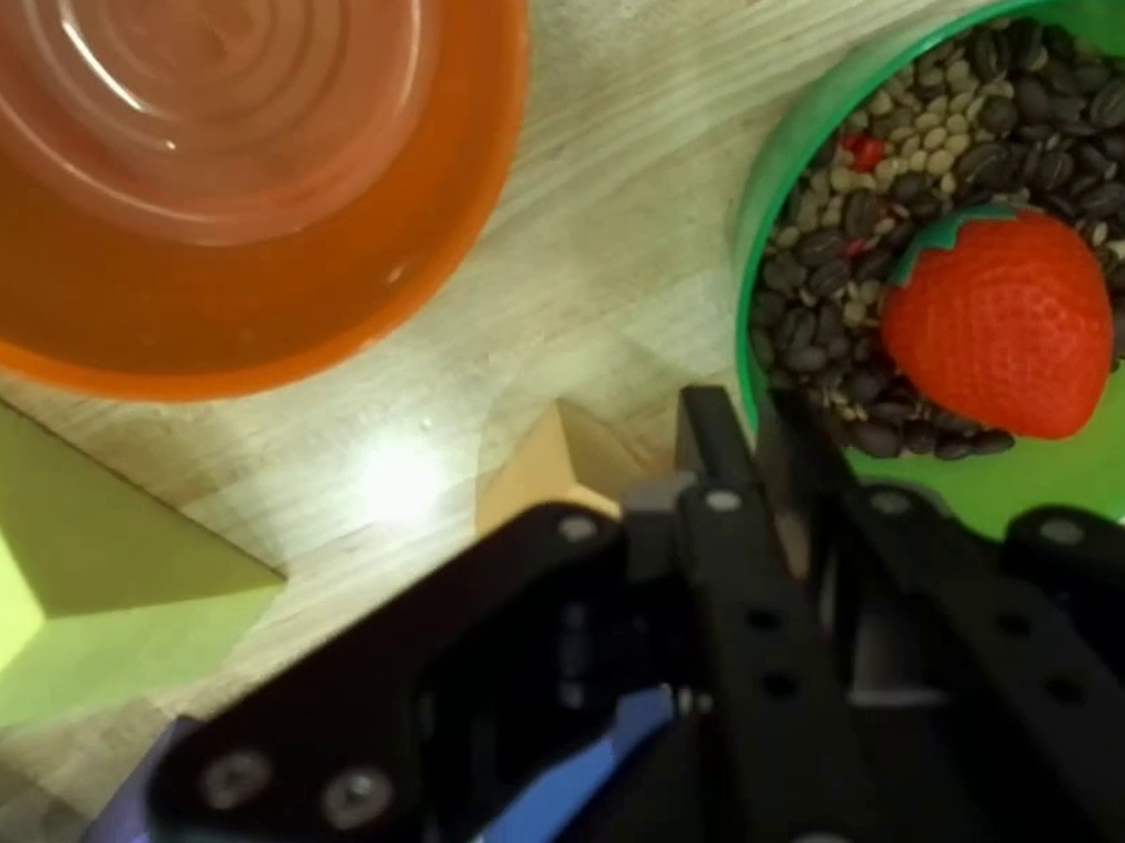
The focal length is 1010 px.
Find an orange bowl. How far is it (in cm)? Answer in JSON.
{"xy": [238, 321], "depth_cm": 19.2}
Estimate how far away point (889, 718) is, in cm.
9.2
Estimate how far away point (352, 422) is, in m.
0.243
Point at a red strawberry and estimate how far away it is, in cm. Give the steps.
Location: (1001, 327)
Edges: (960, 418), (1052, 217)
Apparent size = √((1052 - 960)² + (418 - 217)²) = 221 px
Actual size ≈ 4.4 cm
Depth = focal length × actual size / apparent size = 1010 × 4.4 / 221 = 20.1 cm
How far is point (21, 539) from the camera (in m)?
0.205
